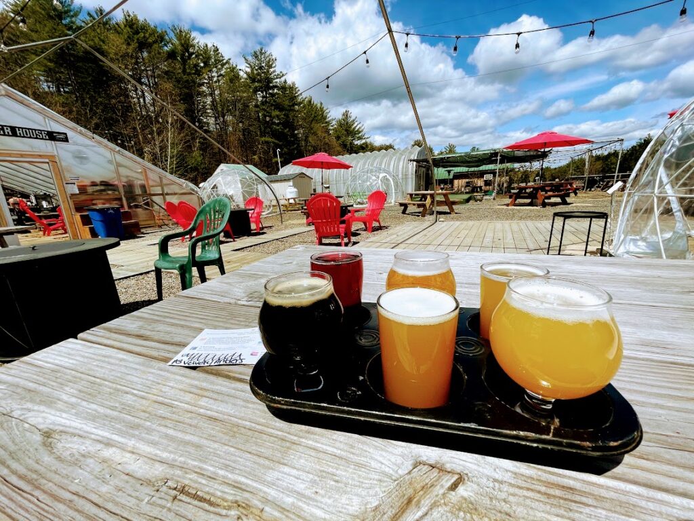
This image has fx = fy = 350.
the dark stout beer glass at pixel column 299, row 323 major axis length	9.3 cm
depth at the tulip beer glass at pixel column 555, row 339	25.6 cm
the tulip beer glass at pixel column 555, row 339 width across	9.3 cm
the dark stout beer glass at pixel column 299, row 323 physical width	6.5 cm
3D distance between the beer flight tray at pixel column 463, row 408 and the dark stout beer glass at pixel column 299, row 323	14.1 cm
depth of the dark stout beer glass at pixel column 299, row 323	27.2 cm
